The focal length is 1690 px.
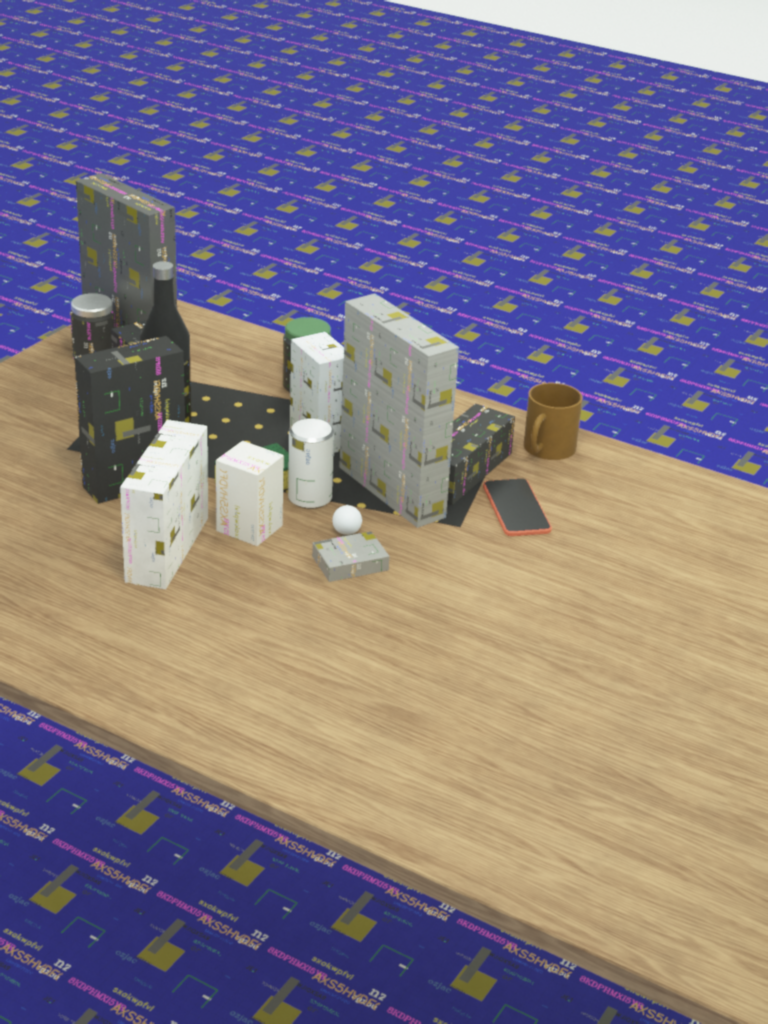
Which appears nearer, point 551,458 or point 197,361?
point 551,458

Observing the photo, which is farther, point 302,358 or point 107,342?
point 107,342

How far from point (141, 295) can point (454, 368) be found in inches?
27.15

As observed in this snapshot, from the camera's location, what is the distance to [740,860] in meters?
1.941

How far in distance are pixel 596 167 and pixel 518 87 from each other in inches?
33.84

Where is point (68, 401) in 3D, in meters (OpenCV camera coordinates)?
(-0.520, -0.182, 2.783)

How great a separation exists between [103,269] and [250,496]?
68.3 centimetres

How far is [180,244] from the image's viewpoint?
5.162 metres

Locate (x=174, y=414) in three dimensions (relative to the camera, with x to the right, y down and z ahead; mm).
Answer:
(-312, -145, 2518)

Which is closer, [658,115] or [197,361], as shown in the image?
[197,361]

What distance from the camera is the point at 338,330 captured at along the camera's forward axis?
4712mm

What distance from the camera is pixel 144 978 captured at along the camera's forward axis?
271.2 centimetres

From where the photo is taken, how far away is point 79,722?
6.925 feet

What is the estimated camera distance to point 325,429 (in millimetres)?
2495

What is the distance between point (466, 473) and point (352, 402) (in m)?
0.204

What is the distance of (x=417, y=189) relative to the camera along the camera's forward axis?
5628mm

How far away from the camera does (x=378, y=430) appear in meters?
2.514
